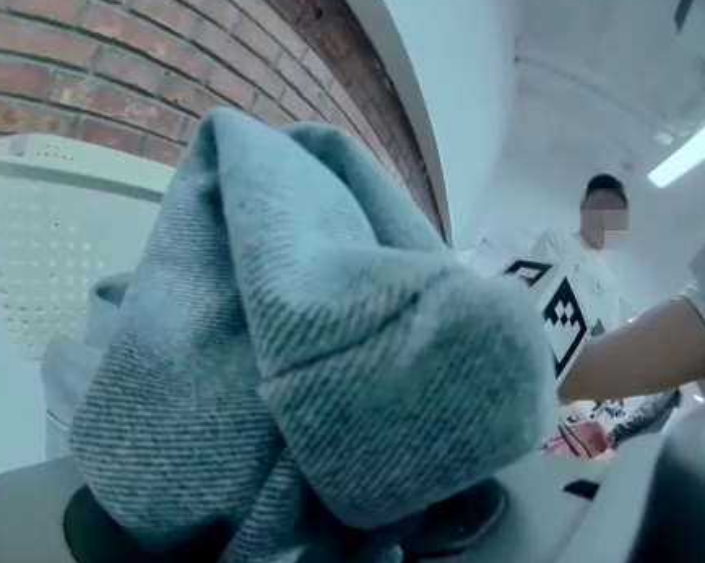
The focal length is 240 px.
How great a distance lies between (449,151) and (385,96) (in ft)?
1.69

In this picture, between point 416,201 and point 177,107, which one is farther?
point 416,201

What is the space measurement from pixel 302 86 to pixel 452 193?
4.420 feet

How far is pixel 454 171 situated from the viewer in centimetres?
137.2

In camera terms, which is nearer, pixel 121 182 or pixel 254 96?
pixel 121 182

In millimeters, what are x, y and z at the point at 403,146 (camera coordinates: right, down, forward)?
(241, -590, 1050)

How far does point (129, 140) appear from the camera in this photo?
0.896 feet

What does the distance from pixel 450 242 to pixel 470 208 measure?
44.6 cm

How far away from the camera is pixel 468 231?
10.525 ft

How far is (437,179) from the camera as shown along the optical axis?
1358 mm

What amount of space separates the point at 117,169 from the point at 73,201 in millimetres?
71

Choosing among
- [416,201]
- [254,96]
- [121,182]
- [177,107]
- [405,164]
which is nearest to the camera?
[121,182]

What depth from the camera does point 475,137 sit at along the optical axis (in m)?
1.40

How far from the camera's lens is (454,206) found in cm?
184.9

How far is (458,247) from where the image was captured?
10.781ft

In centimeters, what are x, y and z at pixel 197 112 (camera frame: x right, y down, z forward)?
(-26.3, -32.7, 35.1)

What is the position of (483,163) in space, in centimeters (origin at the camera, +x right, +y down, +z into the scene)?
(111.0, -98.3, 194.8)

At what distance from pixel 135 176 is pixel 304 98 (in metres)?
0.46

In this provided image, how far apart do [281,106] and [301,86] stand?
0.07 m

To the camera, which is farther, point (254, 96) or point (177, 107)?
point (254, 96)

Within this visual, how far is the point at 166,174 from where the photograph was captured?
27.3cm

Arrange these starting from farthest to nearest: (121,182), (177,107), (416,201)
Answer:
(416,201)
(177,107)
(121,182)

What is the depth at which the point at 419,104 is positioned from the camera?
0.76 meters
